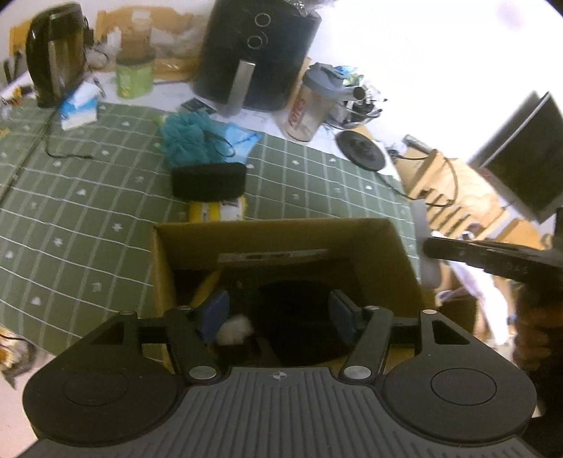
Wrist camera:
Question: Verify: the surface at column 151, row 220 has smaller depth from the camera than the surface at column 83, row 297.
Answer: no

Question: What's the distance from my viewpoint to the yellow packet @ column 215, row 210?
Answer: ~369 millimetres

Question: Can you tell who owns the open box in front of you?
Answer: No, I can't tell who owns the box from this photo.

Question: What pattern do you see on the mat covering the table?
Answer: The mat has a grid of pale lines.

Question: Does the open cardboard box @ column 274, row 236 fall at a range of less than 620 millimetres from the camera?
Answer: yes

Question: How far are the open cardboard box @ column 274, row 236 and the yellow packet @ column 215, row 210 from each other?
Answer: ~145 millimetres

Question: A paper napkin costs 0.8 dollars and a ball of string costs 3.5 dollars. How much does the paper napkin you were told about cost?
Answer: The paper napkin costs 0.8 dollars.

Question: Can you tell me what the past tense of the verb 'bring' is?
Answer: The past tense of 'bring' is 'brought'.

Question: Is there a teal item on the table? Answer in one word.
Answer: Yes

